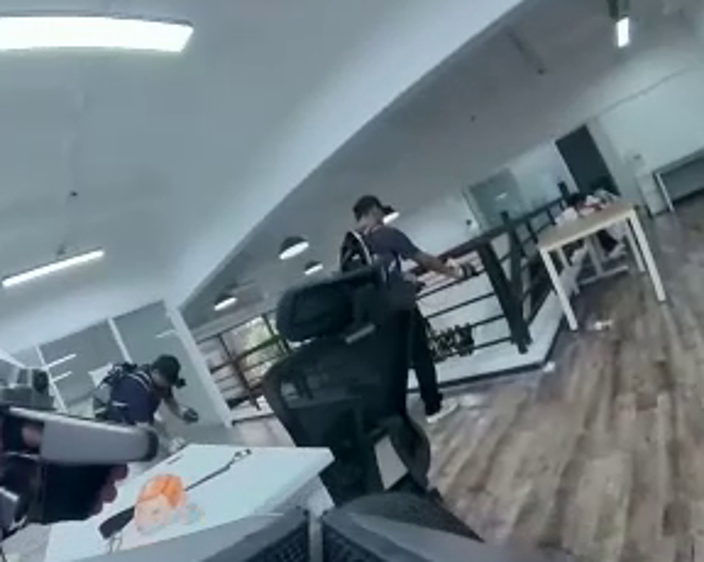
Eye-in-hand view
How far is the point at (409, 470) from me, looking through this camera?
Options: 693.6 cm | 108.6 cm | 201.5 cm | 373.8 cm
Answer: 108.6 cm
What's the distance from my viewpoint to the point at (414, 47)?
Options: 133.7 cm | 41.5 cm | 240.0 cm | 74.5 cm
Answer: 240.0 cm
I want the one farther from the camera, the point at (580, 421) or the point at (397, 411).
Options: the point at (580, 421) | the point at (397, 411)
Answer: the point at (580, 421)
how far between the point at (397, 411) and the point at (409, 470)
Options: 28.2 cm | 40.5 cm | 13.6 cm | 19.6 cm
Answer: 19.6 cm
How far back from the point at (345, 438) is the point at (50, 199) along the optical axis?
Options: 124.4 cm | 64.1 cm | 241.5 cm
Answer: 241.5 cm
